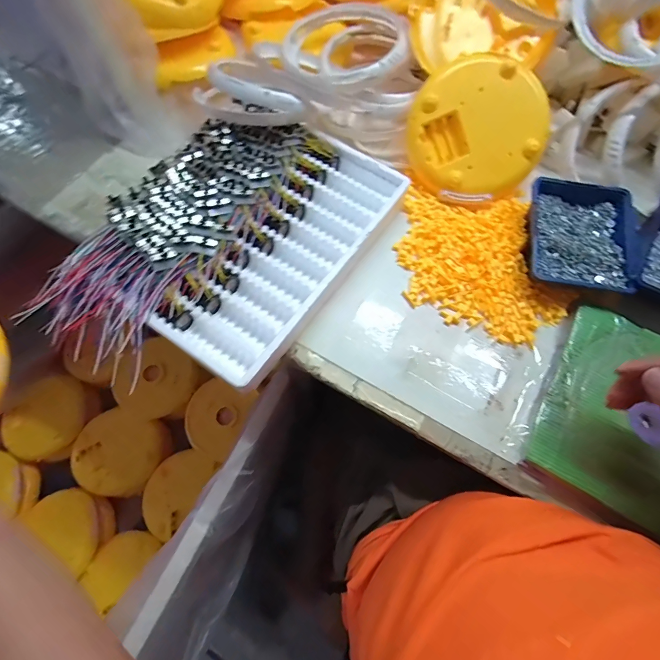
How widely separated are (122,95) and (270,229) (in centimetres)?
28.0

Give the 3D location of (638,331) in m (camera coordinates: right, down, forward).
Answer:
(0.363, 0.001, 0.425)

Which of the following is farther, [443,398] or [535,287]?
[535,287]

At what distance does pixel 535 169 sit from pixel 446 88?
20.4 cm

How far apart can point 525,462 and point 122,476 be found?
2.587ft

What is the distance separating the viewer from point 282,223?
1.474 ft

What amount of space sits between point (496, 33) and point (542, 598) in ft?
2.05

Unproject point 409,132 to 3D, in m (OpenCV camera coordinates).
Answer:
(0.108, -0.266, 0.488)

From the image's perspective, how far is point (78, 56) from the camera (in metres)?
0.45

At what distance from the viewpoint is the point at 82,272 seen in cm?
38.7

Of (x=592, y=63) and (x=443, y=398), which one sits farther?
(x=592, y=63)

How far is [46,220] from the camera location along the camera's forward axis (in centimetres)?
46.9

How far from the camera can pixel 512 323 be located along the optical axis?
43.0 centimetres

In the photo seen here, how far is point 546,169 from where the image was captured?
549 millimetres

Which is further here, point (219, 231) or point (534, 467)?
point (219, 231)

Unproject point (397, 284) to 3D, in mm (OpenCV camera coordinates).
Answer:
(84, -57, 452)

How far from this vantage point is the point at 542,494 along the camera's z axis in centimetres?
36.2

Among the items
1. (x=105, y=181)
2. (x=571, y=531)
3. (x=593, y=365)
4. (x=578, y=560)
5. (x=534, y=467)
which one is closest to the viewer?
(x=578, y=560)

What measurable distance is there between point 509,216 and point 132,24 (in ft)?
1.75

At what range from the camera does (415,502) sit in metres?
0.43

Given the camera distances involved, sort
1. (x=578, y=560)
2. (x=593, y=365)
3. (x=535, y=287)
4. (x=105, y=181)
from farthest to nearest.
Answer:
1. (x=105, y=181)
2. (x=535, y=287)
3. (x=593, y=365)
4. (x=578, y=560)

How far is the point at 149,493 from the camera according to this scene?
75.8 cm

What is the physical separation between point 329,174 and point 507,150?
0.760ft
